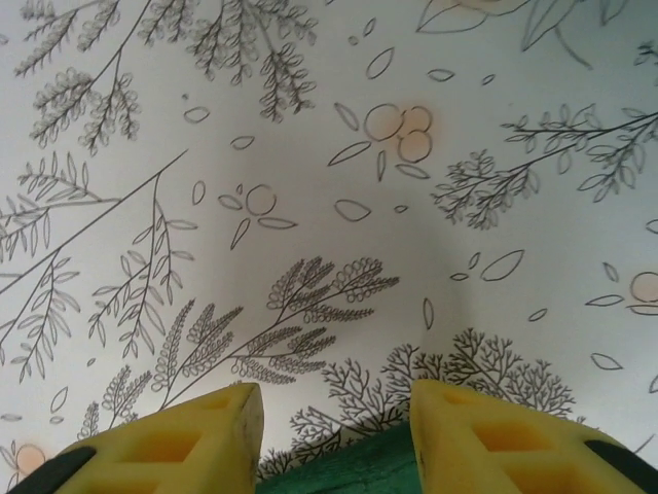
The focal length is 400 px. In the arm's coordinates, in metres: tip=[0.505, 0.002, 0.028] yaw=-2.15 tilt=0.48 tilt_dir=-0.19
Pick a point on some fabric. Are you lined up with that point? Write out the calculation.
Fabric: pixel (330, 201)
Where the gripper would land: (344, 385)
Gap right in the picture: about -0.002 m
Gap up in the picture: about 0.047 m
Picture right, in the arm's axes = (cos(yaw), sin(yaw)) = (cos(-2.15), sin(-2.15)) = (-0.547, -0.837)
Picture up, in the arm's axes = (-sin(yaw), cos(yaw)) = (0.837, -0.547)
Move = gap right * picture right + gap up * picture up = -0.002 * (-0.547, -0.837) + 0.047 * (0.837, -0.547) = (0.040, -0.024) m
Target = tip + move = (0.505, 0.002) + (0.040, -0.024) = (0.545, -0.022) m
Length of the move = sqrt(0.040^2 + (-0.024)^2) = 0.047 m
Lined up (within 0.02 m)? 0.047 >= 0.02, so no
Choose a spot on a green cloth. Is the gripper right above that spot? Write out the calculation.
Green cloth: pixel (377, 465)
Where the gripper would land: (344, 385)
Gap right in the picture: about 0.009 m
Gap up in the picture: about -0.019 m
Picture right, in the arm's axes = (cos(yaw), sin(yaw)) = (cos(-2.15), sin(-2.15)) = (-0.547, -0.837)
Picture up, in the arm's axes = (-sin(yaw), cos(yaw)) = (0.837, -0.547)
Move = gap right * picture right + gap up * picture up = 0.009 * (-0.547, -0.837) + (-0.019) * (0.837, -0.547) = (-0.021, 0.003) m
Target = tip + move = (0.505, 0.002) + (-0.021, 0.003) = (0.484, 0.005) m
Length of the move = sqrt((-0.021)^2 + 0.003^2) = 0.021 m
Lined up (within 0.02 m)? 0.021 >= 0.02, so no
